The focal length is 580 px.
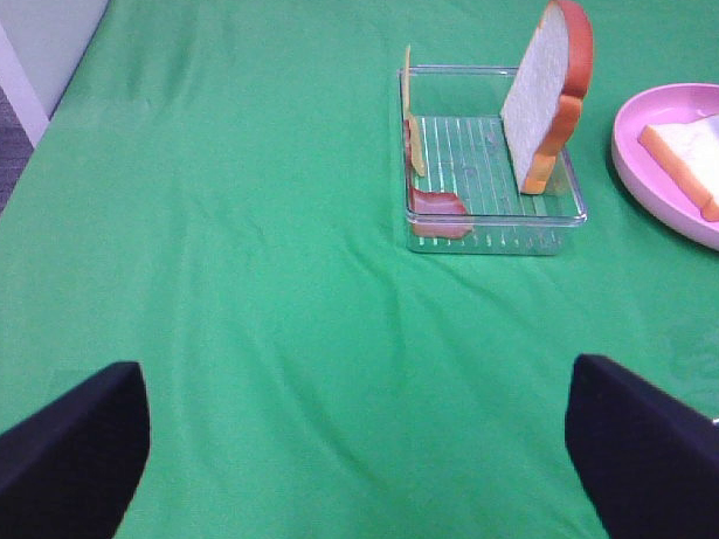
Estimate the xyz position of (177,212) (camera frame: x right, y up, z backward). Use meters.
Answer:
(-0.152, 0.048, -0.480)

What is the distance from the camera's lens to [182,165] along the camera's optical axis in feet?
1.689

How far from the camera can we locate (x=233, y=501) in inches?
13.61

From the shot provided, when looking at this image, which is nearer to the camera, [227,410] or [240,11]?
[227,410]

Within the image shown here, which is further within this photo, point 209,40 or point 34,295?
point 209,40

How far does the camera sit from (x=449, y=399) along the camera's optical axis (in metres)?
0.387

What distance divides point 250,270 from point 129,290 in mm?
90

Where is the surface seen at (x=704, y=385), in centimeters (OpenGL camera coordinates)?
(23.3, -7.8, -39.8)

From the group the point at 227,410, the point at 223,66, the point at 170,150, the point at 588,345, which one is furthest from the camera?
the point at 223,66

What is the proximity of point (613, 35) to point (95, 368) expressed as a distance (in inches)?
25.11

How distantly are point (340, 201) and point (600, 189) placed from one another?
0.752 feet

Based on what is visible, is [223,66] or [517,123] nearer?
[517,123]

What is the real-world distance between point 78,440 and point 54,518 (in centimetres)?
1.2

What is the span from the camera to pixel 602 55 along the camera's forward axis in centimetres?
63.7

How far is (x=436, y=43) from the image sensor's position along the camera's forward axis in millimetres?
645

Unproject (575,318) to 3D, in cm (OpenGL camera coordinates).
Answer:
(15.9, -3.6, -42.9)

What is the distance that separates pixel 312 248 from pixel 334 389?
0.403 feet

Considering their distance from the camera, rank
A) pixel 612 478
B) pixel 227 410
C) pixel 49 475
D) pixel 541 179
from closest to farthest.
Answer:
1. pixel 49 475
2. pixel 612 478
3. pixel 227 410
4. pixel 541 179

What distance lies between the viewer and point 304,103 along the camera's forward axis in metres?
0.573

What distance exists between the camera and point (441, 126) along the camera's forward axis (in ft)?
1.825

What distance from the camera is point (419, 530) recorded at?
33.9 centimetres

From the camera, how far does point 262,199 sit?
49.2cm

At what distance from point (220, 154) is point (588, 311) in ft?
1.114
